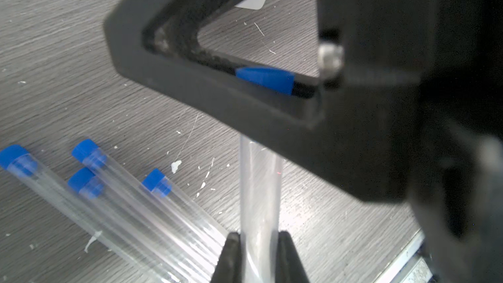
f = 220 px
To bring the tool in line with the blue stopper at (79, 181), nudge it left.
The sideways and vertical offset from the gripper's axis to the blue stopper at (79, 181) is 12.9cm left and 2.4cm down.
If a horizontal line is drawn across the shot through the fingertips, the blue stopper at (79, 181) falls above it.
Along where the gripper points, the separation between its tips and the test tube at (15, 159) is 6.5cm.
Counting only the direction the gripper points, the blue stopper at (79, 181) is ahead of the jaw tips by 6.7cm.
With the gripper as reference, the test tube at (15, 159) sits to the left.
